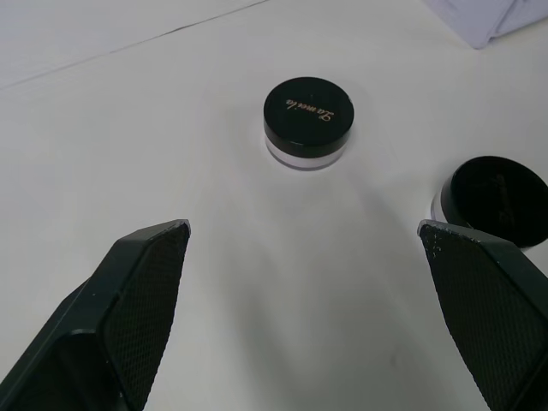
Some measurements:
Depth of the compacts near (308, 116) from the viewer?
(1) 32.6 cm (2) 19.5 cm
(2)
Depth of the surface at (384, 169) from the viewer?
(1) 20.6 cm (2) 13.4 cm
(1)
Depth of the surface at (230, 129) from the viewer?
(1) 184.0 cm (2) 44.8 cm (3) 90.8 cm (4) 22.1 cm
(4)
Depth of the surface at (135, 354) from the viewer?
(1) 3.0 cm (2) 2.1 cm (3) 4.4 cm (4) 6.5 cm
(4)
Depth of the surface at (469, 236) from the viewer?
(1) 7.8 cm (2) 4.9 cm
(1)
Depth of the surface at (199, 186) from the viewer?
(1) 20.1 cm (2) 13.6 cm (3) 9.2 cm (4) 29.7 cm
(1)
